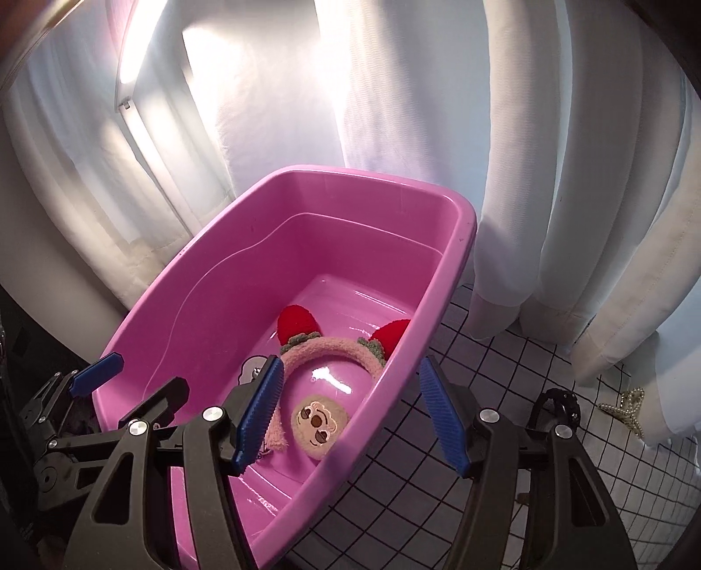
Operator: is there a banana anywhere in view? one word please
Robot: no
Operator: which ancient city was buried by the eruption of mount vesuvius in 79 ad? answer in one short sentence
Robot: pompeii was buried by that eruption, along with nearby herculaneum.
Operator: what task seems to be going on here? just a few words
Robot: sorting items with a pink bin
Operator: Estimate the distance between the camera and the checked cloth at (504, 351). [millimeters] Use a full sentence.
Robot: Looking through the camera, the checked cloth at (504, 351) is about 310 mm away.
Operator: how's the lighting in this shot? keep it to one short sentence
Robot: it's lit brightly from the upper left, with glare on the curtain there and dark corners around the edges.
